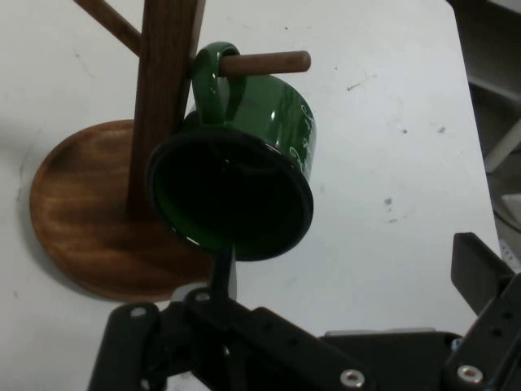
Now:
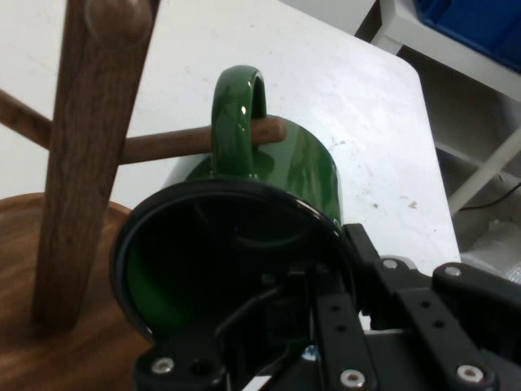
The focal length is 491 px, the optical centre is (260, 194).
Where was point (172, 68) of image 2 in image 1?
[219, 16]
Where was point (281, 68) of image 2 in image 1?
[317, 11]
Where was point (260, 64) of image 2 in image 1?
[298, 9]
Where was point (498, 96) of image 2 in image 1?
out of view
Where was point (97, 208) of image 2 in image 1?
[169, 110]
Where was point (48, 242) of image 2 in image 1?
[135, 139]
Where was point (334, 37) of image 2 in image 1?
out of view
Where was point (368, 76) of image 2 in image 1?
[402, 15]
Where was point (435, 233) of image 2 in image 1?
[462, 154]
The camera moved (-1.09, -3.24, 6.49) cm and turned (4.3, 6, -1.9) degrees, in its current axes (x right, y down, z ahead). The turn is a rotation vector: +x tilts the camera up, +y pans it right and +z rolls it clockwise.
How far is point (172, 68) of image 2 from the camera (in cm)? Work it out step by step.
In image 1: (219, 16)
Lens distortion: small
With the camera's turn undone = (219, 16) rotated by (-4.3, -6, 1.9) degrees = (173, 53)
Disparity in y = 53 - 68 = -15 px
Pixels from centre = 53 - 194 = -141 px
Depth = (focal length · move down - pixels from centre · move ahead) / disparity = (491 · (-3.24) - (-141) · 6.49) / (-15) = (-1590.84 - (-915.09)) / (-15) = -675.75 / (-15) = 45.0 cm
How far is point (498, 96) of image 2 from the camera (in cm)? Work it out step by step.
In image 1: out of view, so can't triangulate
Depth by eye ≈ 163.7 cm
